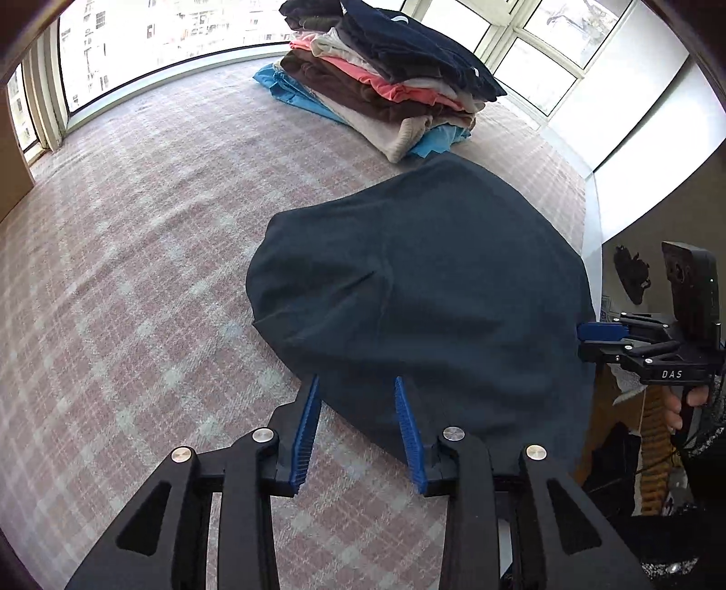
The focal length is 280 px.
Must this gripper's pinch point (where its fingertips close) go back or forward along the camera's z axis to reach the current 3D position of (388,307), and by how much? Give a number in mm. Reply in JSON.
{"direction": "forward", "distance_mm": 65}

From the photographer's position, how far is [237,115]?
0.975 feet

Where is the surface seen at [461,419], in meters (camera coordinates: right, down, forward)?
(0.074, 0.081, 0.181)

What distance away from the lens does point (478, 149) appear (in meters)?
0.434

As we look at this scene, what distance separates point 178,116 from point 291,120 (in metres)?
0.178

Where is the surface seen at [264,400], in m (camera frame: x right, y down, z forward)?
(-0.065, 0.063, 0.177)

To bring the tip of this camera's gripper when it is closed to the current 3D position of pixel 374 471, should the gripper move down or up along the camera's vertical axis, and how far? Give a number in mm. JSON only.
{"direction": "down", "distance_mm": 82}

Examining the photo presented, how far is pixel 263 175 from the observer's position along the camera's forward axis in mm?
261

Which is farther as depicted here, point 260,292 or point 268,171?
point 268,171

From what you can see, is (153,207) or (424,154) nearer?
(153,207)

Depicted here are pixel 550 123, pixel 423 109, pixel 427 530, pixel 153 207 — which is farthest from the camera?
pixel 550 123

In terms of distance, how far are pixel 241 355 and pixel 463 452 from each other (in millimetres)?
164

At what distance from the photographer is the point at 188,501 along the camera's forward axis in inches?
1.92

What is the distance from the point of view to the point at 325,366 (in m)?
0.180

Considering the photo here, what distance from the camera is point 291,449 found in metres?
0.073

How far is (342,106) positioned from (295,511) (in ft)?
1.495

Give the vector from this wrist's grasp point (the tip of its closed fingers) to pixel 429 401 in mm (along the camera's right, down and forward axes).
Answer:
(50, 31, 53)

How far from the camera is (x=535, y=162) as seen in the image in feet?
1.749

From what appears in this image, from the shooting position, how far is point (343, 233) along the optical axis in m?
0.212

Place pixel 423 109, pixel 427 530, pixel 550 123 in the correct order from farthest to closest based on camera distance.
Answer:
pixel 550 123
pixel 423 109
pixel 427 530

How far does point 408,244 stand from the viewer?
0.221m

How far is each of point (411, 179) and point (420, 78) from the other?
15.6 cm

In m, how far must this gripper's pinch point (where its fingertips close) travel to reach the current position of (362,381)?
0.052

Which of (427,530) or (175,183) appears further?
(175,183)

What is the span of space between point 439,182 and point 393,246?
0.100 metres

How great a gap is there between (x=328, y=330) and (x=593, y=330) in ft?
0.815

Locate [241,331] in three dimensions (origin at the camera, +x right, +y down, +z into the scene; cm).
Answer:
(-8.6, 1.7, 19.2)
